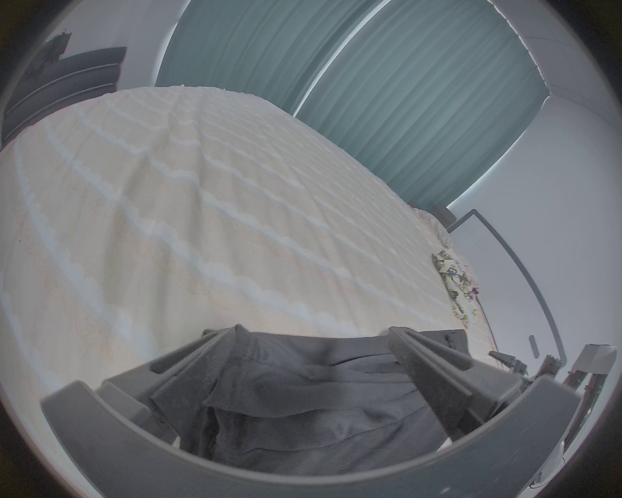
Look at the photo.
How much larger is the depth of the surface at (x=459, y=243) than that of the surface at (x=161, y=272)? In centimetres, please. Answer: approx. 114.3 centimetres
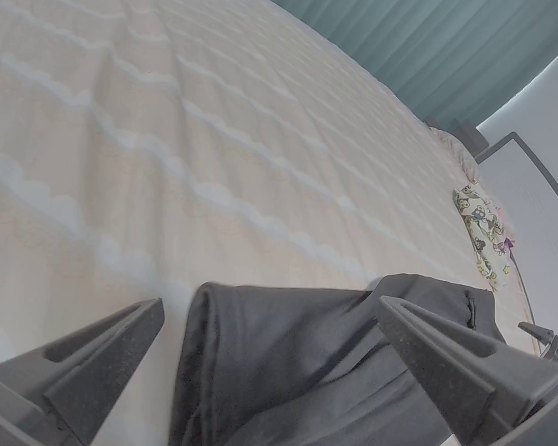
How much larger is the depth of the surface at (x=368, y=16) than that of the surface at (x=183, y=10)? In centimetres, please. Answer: approx. 73.9 centimetres
